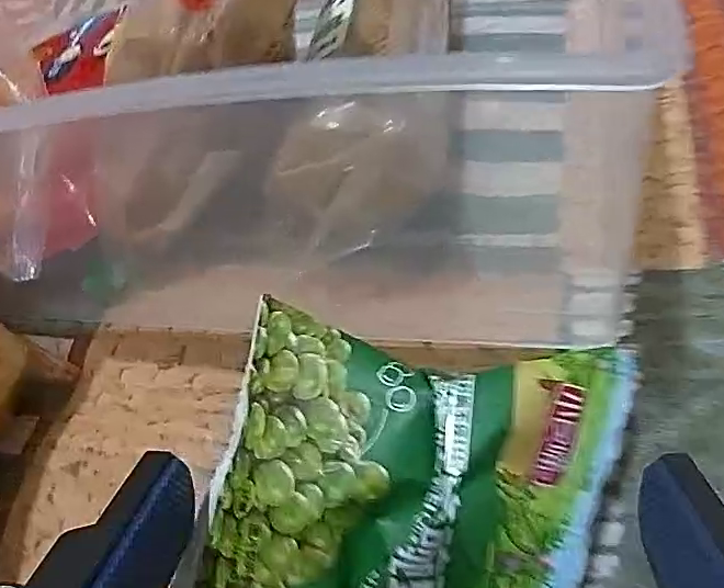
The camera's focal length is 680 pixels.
[request] What's the range from the camera to point (236,154), in centimeters? Format: JSON
[reply] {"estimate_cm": 10.2}
[request] Is distance camera to point (420,418) smaller than 24 cm? Format: JSON
[reply] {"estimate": true}
[request] Tell me which of point (52,395) and point (69,177) sits nearer to the lens. Format: JSON
[reply] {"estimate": "point (69,177)"}
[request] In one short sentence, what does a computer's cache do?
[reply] It keeps frequently used data close at hand so it can be fetched faster.
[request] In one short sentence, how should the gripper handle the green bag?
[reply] Close gently on both sides of the bag so it doesn't burst or slip.
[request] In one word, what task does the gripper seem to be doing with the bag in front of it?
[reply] Grasping
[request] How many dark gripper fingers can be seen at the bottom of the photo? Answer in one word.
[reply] Two
